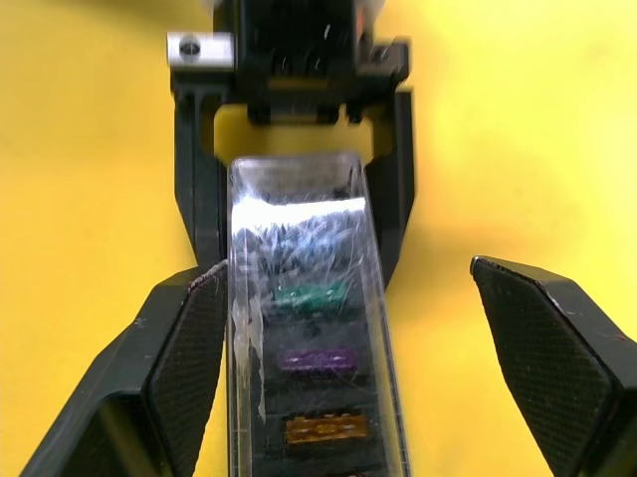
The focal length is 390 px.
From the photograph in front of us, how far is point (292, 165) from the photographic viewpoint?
4.70 inches

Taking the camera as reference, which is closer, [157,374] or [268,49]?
[157,374]

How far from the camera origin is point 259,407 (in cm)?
9.6

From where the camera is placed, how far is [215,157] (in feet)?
0.409

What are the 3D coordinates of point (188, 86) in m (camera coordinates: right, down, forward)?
(-0.039, -0.045, 0.120)

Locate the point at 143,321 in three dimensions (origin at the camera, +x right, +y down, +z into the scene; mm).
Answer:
(-30, 15, 68)

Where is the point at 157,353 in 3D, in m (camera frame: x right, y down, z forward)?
(-0.025, 0.019, 0.061)

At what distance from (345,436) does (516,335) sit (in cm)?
4.7

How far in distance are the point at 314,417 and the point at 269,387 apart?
0.044 ft

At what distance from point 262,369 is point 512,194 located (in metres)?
0.133

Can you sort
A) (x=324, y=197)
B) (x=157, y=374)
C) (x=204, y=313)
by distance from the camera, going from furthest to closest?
1. (x=324, y=197)
2. (x=204, y=313)
3. (x=157, y=374)

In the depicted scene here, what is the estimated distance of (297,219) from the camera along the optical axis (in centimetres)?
11.5

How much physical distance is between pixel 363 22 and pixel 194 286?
92 millimetres

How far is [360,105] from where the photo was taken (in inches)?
5.51

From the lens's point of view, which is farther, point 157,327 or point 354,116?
point 354,116

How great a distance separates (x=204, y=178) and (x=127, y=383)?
0.078 metres

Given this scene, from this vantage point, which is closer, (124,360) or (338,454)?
(124,360)

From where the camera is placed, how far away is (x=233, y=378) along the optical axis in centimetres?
10.0

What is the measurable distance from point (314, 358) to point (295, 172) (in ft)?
0.179

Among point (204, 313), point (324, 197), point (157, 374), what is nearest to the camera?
point (157, 374)

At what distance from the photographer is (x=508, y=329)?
0.287 ft

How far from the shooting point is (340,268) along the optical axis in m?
0.112

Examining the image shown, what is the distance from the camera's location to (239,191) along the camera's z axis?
0.379 feet
